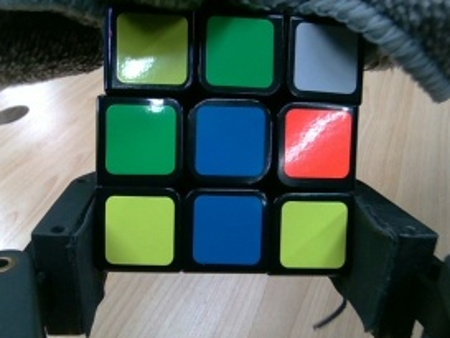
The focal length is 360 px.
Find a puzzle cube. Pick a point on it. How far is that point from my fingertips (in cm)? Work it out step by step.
Where the fingertips would meet: pixel (208, 215), depth ~ 11.4 cm
Puzzle cube: pixel (229, 142), depth ~ 8.3 cm
Forward = object depth - fingertip depth = 8.3 - 11.4 = -3.1 cm
Right of the fingertips ~ 0.2 cm
Down from the fingertips ~ -1.9 cm
Total distance = sqrt(forward**2 + right**2 + down**2) = sqrt((-3.1)**2 + 0.2**2 + (-1.9)**2) = 3.6 cm
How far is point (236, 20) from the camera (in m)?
0.08
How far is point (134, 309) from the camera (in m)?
0.21
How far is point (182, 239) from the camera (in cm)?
8.5
